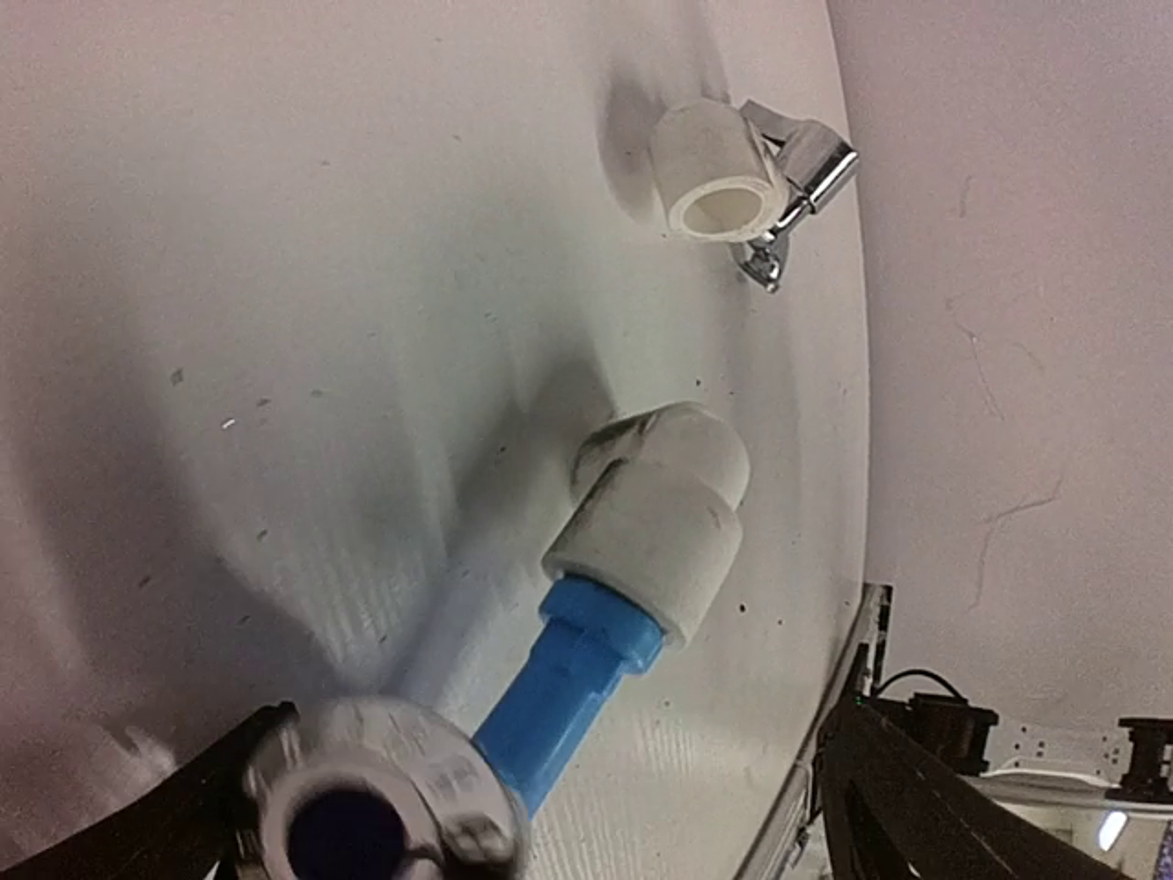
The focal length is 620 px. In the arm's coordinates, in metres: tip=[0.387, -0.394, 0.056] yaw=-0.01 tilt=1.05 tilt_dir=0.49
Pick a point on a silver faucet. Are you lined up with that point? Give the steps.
Silver faucet: pixel (816, 164)
Spot straight below the gripper: (389, 678)
Gap right in the picture: about 0.153 m
Gap up in the picture: about 0.152 m
Picture right, in the arm's axes = (cos(yaw), sin(yaw)) = (cos(-0.01), sin(-0.01)) = (1.000, -0.010)
Picture up, in the arm's axes = (-sin(yaw), cos(yaw)) = (0.010, 1.000)
Move = gap right * picture right + gap up * picture up = 0.153 * (1.000, -0.010) + 0.152 * (0.010, 1.000) = (0.155, 0.150) m
New position = tip + move = (0.387, -0.394) + (0.155, 0.150) = (0.542, -0.244) m
Distance to move = sqrt(0.155^2 + 0.150^2) = 0.216 m
Lined up (within 0.02 m)? 0.216 >= 0.02, so no
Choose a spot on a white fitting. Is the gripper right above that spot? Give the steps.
White fitting: pixel (723, 191)
Spot straight below the gripper: (389, 678)
Gap right in the picture: about 0.097 m
Gap up in the picture: about 0.123 m
Picture right, in the arm's axes = (cos(yaw), sin(yaw)) = (cos(-0.01), sin(-0.01)) = (1.000, -0.010)
Picture up, in the arm's axes = (-sin(yaw), cos(yaw)) = (0.010, 1.000)
Move = gap right * picture right + gap up * picture up = 0.097 * (1.000, -0.010) + 0.123 * (0.010, 1.000) = (0.098, 0.122) m
New position = tip + move = (0.387, -0.394) + (0.098, 0.122) = (0.485, -0.272) m
Distance to move = sqrt(0.098^2 + 0.122^2) = 0.156 m
Lined up (within 0.02 m)? 0.156 >= 0.02, so no
